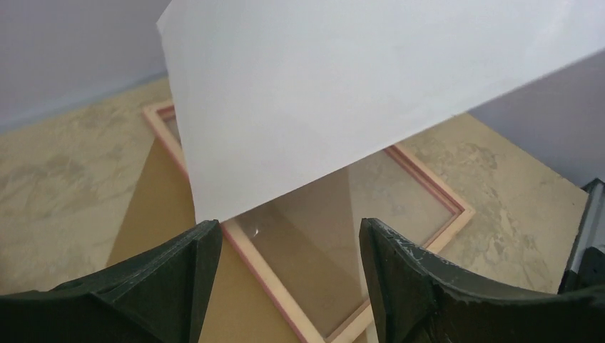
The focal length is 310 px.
How far off is the spot at pixel [19, 95] from whoever took this picture?

The spot at pixel [19, 95] sits about 432mm away.

Order the spot at pixel [567, 145] and the spot at pixel [71, 146] by distance to the camera: which is closest?

The closer one is the spot at pixel [71, 146].

Please report the distance between the lens and the spot at pixel [115, 91].

The depth is 516mm.

Estimate depth: the spot at pixel [29, 130].

Maybe 433mm.

Estimate the camera's range to the spot at pixel [506, 208].

529mm or so.

Please report the distance between the lens and the spot at pixel [276, 263].

Around 387mm.

Calculate the distance from the spot at pixel [115, 91] to the spot at pixel [506, 208].

Around 701mm.

